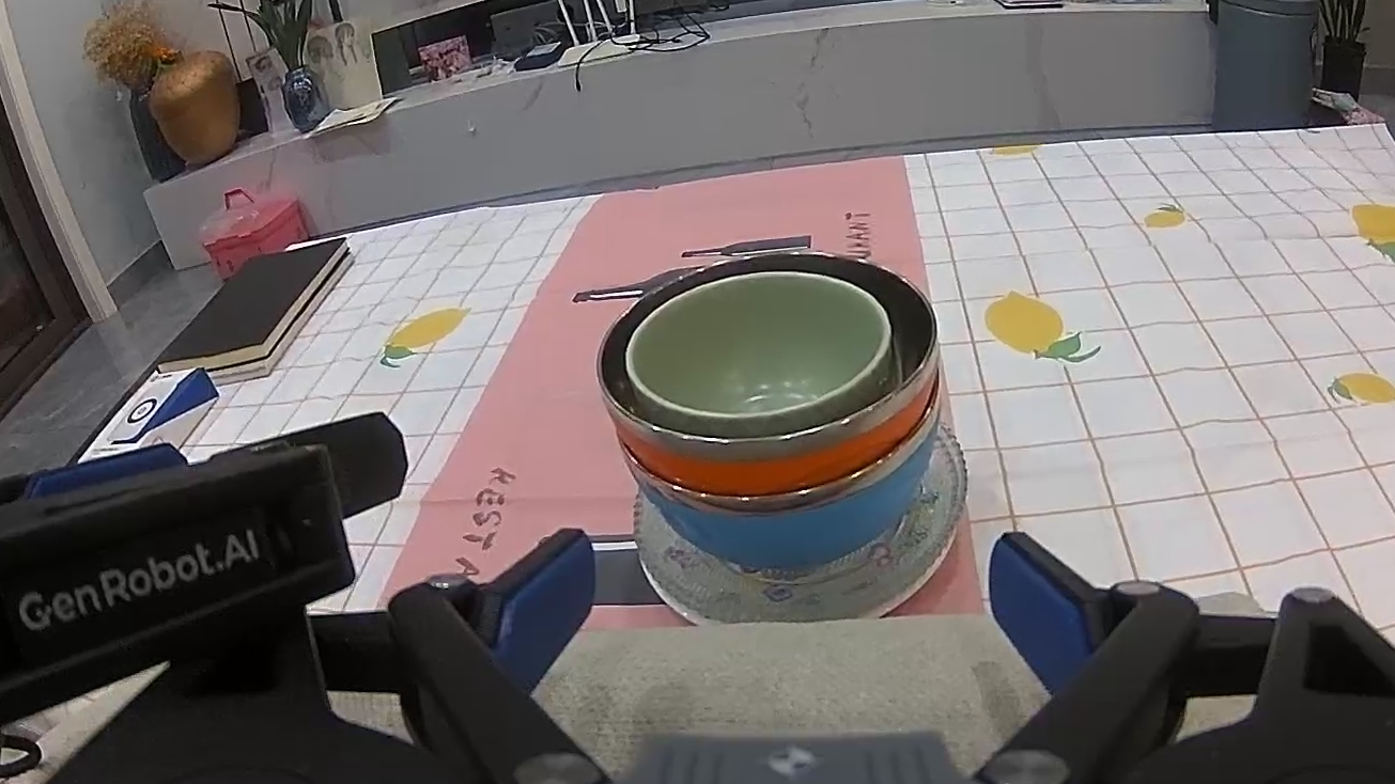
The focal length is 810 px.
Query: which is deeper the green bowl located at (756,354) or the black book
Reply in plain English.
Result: Ranking the green bowl located at (756,354) and the black book by depth, the farther comes out as the black book.
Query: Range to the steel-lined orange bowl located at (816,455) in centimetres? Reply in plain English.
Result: The distance between the camera and the steel-lined orange bowl located at (816,455) comes out to 25.7 centimetres.
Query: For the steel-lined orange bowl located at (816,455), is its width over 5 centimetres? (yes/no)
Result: yes
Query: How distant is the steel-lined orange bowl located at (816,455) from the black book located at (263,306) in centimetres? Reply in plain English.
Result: A straight line from the black book located at (263,306) to the steel-lined orange bowl located at (816,455) would be 61.3 centimetres long.
